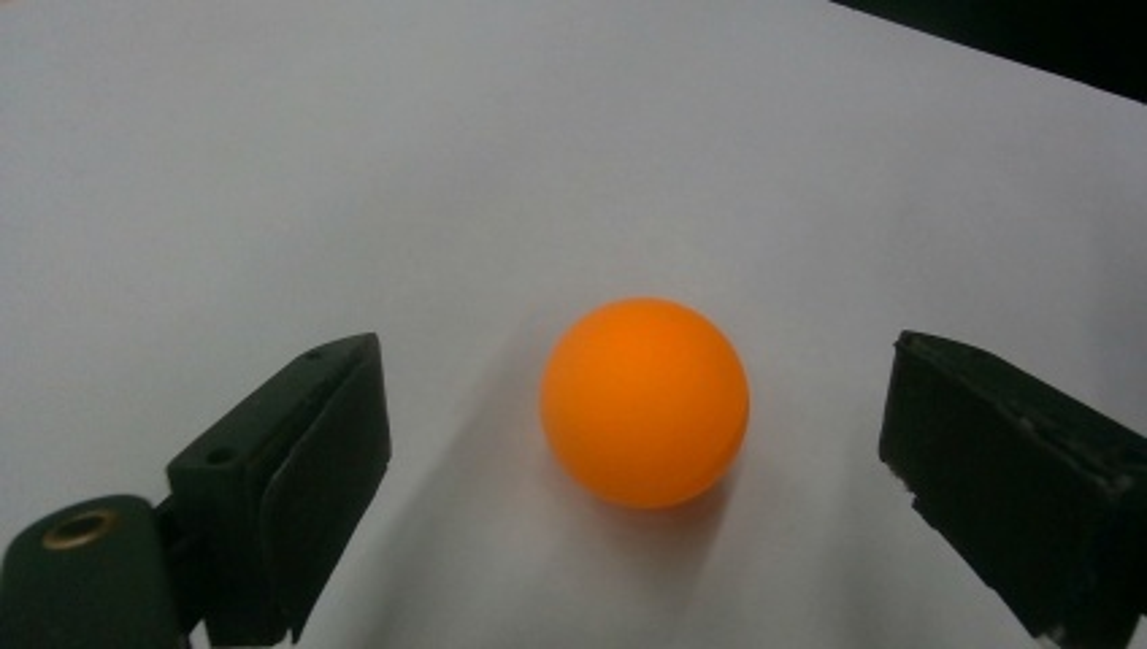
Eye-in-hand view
**How wide should I open the fingers to get around the orange ball in millimeters? Tell me briefly.**
About 37 millimeters, judging by the image.

**Need depth of the orange ball from the camera. Report lengths in millimeters. Tell me briefly.**
That's 99 millimeters.

